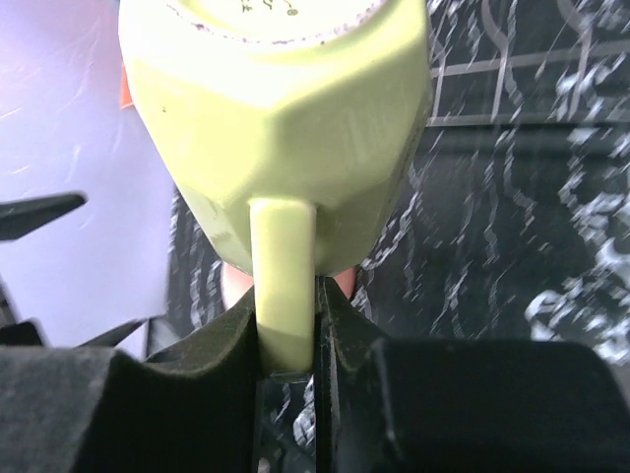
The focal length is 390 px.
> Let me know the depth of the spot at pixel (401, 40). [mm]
79
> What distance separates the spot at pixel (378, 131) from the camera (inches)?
3.4
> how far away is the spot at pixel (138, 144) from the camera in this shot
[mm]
631
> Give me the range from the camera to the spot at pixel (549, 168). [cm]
23.6
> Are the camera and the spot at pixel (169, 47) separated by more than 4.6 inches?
no
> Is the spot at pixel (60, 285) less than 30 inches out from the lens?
yes
